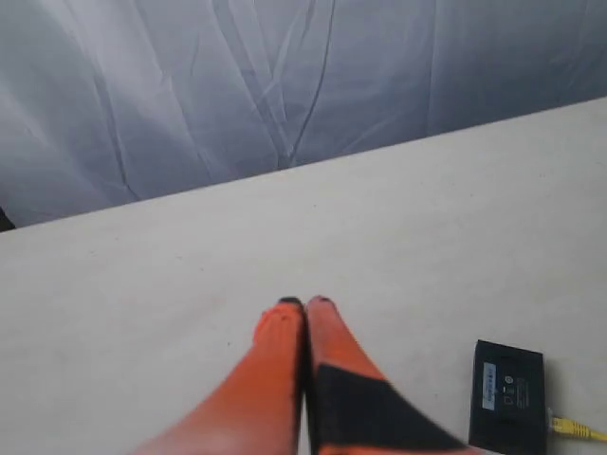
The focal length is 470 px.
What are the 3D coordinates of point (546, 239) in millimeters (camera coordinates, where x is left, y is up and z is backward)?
(-272, -37, -524)

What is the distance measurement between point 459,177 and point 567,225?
0.449ft

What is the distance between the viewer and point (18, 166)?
0.68m

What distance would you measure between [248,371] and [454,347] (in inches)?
15.72

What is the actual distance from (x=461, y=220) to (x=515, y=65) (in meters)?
0.37

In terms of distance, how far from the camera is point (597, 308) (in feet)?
1.49

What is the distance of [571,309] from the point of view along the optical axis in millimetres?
456

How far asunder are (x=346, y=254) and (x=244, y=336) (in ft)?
0.48

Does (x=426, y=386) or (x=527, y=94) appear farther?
(x=527, y=94)

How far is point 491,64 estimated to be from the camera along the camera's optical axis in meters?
0.77

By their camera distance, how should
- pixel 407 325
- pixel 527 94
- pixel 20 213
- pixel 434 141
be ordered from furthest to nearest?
pixel 527 94 → pixel 20 213 → pixel 434 141 → pixel 407 325

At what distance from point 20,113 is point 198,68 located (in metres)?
0.24

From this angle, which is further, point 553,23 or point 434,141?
point 553,23

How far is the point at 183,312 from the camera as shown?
491 millimetres

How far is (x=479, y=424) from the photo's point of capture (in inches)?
14.25

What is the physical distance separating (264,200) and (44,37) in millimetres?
340

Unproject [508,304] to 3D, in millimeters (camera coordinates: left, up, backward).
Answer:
(-205, -97, -466)

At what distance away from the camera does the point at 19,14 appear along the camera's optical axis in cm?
56.4

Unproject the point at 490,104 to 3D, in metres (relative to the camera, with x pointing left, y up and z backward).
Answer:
(-0.328, 0.177, -0.817)

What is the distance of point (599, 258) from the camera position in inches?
19.63

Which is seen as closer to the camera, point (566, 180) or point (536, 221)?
point (536, 221)

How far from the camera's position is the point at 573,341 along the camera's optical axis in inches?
16.95

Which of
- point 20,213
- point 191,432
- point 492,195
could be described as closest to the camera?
point 191,432
